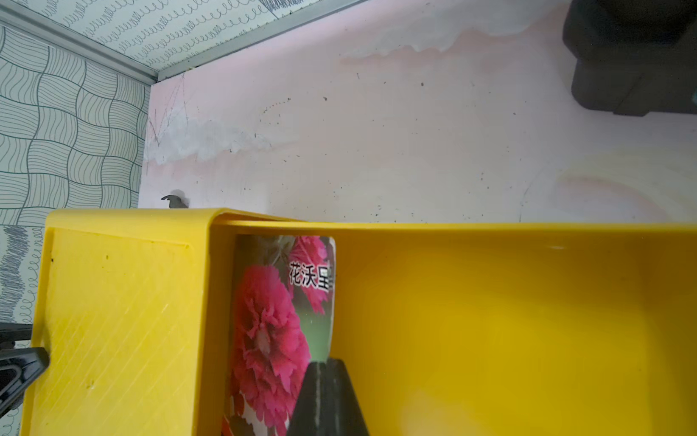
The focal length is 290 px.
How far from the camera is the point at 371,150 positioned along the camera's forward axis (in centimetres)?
32.5

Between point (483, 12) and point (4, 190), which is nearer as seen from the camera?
point (483, 12)

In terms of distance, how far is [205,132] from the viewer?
0.479 metres

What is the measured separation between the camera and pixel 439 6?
0.302 meters

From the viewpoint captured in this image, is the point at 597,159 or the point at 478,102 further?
the point at 478,102

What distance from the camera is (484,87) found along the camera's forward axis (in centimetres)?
27.6

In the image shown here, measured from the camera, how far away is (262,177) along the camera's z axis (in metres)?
0.402

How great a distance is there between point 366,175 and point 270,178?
5.85 inches

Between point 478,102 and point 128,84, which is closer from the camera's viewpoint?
point 478,102

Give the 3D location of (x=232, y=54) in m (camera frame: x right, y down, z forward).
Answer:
(-0.198, -0.259, 0.462)

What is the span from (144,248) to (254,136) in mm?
318

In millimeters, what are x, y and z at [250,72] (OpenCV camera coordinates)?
(-157, -214, 435)

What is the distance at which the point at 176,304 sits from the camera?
0.368 feet

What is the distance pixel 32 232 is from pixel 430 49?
27.76 inches

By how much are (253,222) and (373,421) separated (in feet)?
0.674

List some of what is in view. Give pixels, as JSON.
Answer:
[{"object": "seed bag", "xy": [272, 317]}]

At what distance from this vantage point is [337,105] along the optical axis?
13.84 inches

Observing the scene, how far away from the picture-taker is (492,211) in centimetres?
26.5
